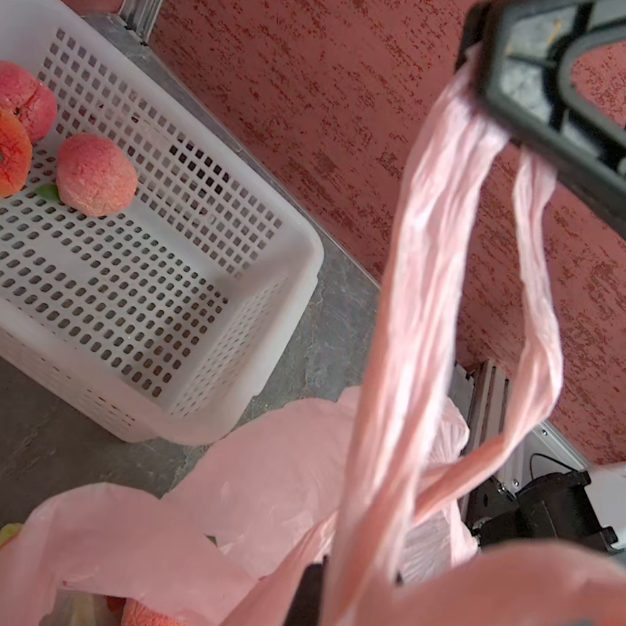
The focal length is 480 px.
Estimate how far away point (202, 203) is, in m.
0.47
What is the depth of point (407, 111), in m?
0.65
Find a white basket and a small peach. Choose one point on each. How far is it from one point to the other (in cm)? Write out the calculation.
White basket: at (145, 308), depth ≈ 42.9 cm
Small peach: at (97, 175), depth ≈ 40.4 cm
Offset in the image plane ≈ 10.9 cm
Depth offset = 42.9 - 40.4 = 2.5 cm
Distance = √(offset in the image plane² + depth offset²) = √(10.9² + 2.5²) = 11.2 cm
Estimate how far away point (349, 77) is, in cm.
65.9
